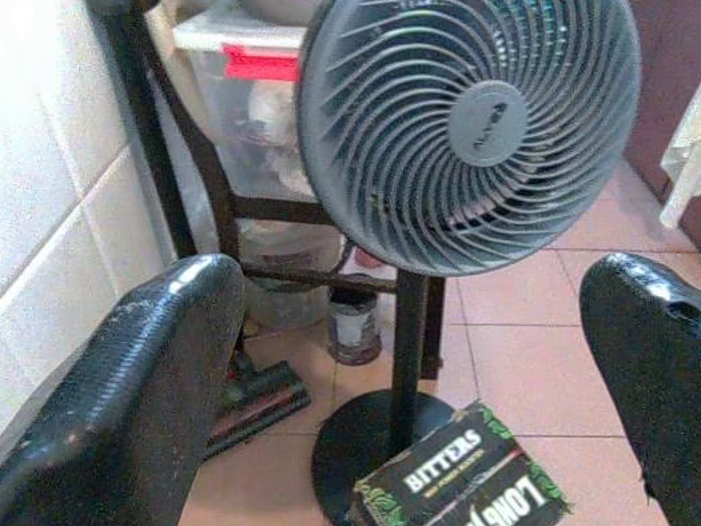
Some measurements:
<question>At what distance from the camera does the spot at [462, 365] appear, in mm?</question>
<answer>1025 millimeters.</answer>
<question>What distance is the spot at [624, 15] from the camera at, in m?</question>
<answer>0.351 meters.</answer>
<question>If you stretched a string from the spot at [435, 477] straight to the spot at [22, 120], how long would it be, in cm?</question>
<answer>61.1 centimeters.</answer>
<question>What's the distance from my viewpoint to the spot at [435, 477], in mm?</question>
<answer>706 millimeters.</answer>
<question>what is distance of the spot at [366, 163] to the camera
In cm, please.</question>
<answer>36.3 centimeters.</answer>
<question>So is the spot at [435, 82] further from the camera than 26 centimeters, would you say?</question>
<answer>Yes.</answer>
